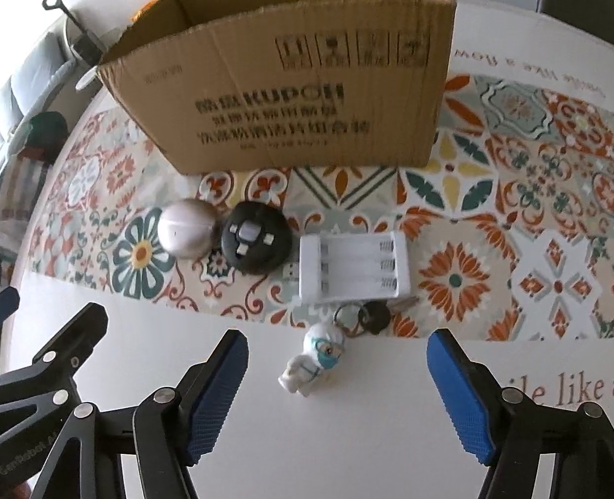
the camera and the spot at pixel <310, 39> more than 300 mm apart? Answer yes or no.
No
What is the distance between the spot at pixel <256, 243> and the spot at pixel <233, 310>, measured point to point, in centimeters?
About 5.6 cm.
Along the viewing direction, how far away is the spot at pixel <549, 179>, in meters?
Around 0.207 m.
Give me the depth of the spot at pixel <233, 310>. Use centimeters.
That's 22.4 cm.
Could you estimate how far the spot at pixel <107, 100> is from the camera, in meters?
Looks like 0.420 m.
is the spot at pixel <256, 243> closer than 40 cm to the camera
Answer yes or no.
Yes
